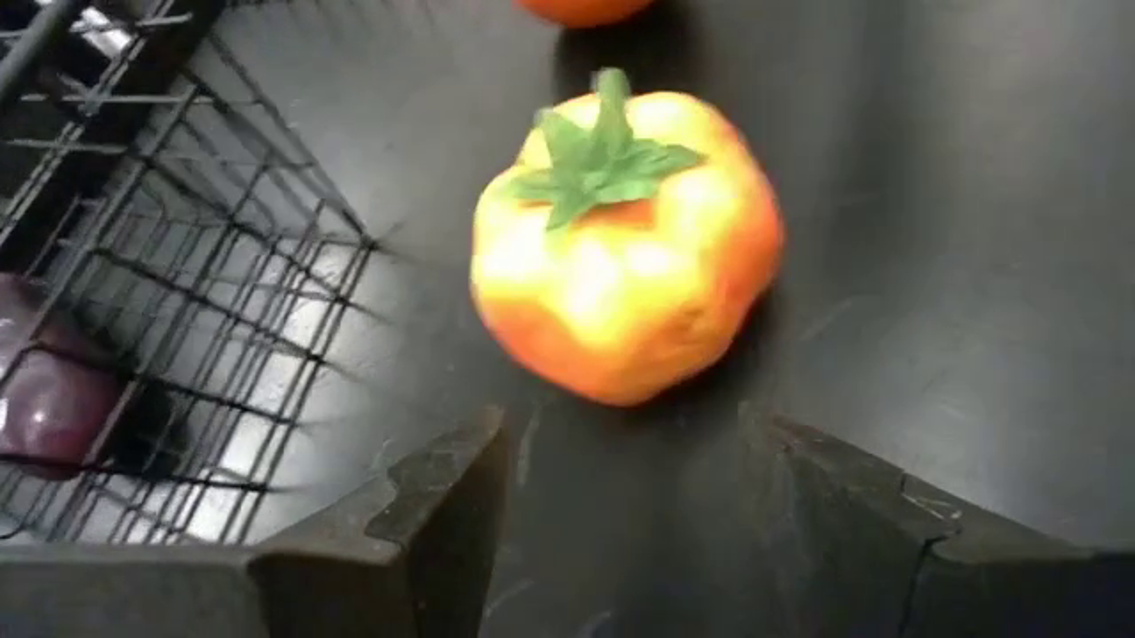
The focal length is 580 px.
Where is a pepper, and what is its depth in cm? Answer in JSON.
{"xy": [625, 248], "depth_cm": 12.3}
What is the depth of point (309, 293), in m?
0.23
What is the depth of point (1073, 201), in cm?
15.2
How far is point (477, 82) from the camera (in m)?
0.25
